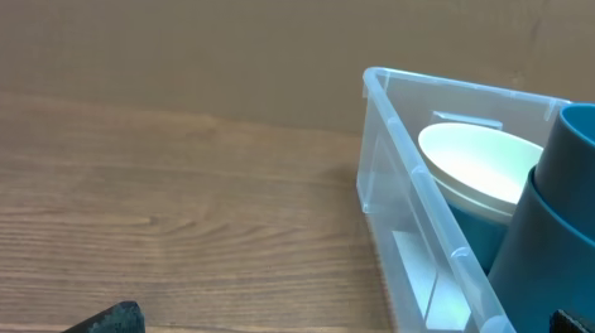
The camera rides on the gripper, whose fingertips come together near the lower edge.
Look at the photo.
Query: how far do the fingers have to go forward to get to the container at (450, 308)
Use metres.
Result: 0.099 metres more.
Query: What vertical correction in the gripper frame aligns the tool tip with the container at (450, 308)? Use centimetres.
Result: The up/down move of the end effector in its own frame that lines it up with the container at (450, 308) is 9.0 centimetres down.
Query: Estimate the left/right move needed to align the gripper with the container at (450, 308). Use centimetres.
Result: It comes to 5.6 centimetres to the right.
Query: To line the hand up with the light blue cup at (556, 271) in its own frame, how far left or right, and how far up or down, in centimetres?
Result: It's 8.4 centimetres to the right and 3.4 centimetres down.
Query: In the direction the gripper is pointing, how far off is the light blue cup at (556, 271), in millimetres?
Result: Roughly 60 millimetres ahead of the tips.
